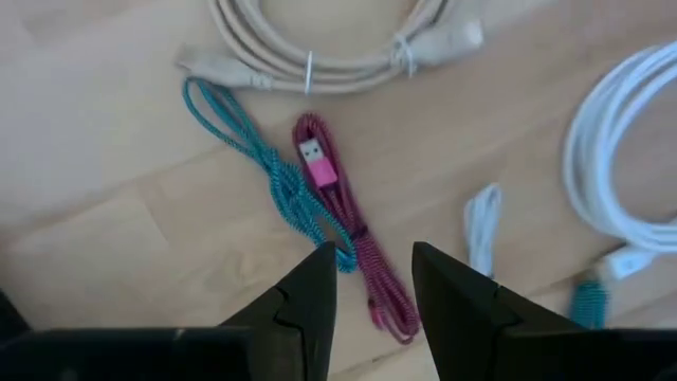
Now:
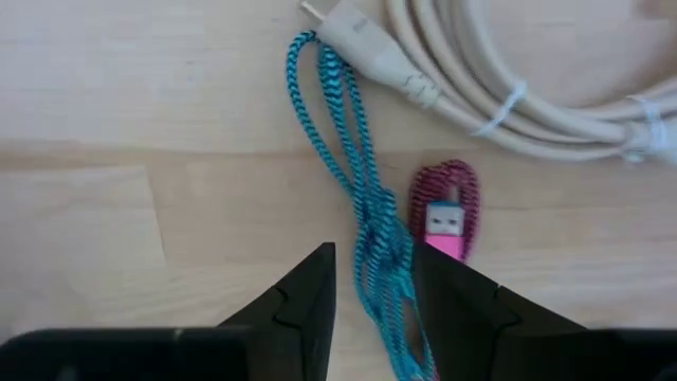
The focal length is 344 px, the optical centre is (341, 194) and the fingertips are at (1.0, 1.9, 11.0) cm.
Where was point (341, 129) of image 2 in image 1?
[233, 125]
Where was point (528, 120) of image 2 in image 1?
[330, 72]
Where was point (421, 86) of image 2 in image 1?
[260, 79]
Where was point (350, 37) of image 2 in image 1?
[210, 71]
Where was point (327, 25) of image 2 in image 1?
[194, 70]
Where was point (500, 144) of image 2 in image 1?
[323, 93]
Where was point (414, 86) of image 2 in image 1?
[256, 81]
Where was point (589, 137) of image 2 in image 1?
[371, 68]
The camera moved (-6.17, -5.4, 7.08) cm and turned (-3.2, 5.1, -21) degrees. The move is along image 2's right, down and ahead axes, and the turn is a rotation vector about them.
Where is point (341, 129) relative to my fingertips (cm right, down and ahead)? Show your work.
Same point in image 1: (233, 125)
Lens distortion: small
Without the rotation = (233, 125) rotated by (3.2, -5.1, 21) degrees = (234, 61)
Disparity in x = 234 - 341 = -107 px
Pixels from centre = 234 - 341 = -107 px
Depth = (focal length * move right - pixels from centre * move ahead) / disparity = (344 * (-6.17) - (-107) * 7.08) / (-107) = (-2122.48 - (-757.56)) / (-107) = -1364.92 / (-107) = 12.8 cm
Right of the camera = (x - centre x) * depth / focal length = (341 - 341) * 12.8 / 344 = 0.0 cm
Down from the camera = (y - centre y) * depth / focal length = (129 - 194) * 12.8 / 344 = -2.4 cm
From the fingertips = (right, down, depth) - fingertips = (0.0, -2.4, 12.8) - (1.0, 1.9, 11.0) = (-1.0, -4.3, 1.8) cm
If I closed now, would that point be between the fingertips? no
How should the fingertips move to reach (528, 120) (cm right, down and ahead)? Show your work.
Same point in image 1: (330, 72)
Lens distortion: small
Without the rotation = (330, 72) rotated by (3.2, -5.1, 21) degrees = (348, 49)
Disparity in x = 348 - 528 = -180 px
Pixels from centre = 348 - 341 = 7 px
Depth = (focal length * move right - pixels from centre * move ahead) / disparity = (344 * (-6.17) - 7 * 7.08) / (-180) = (-2122.48 - 49.56) / (-180) = -2172.04 / (-180) = 12.1 cm
Right of the camera = (x - centre x) * depth / focal length = (528 - 341) * 12.1 / 344 = 6.6 cm
Down from the camera = (y - centre y) * depth / focal length = (120 - 194) * 12.1 / 344 = -2.6 cm
From the fingertips = (right, down, depth) - fingertips = (6.6, -2.6, 12.1) - (1.0, 1.9, 11.0) = (5.6, -4.5, 1.1) cm
If I closed now, would that point be between the fingertips? no
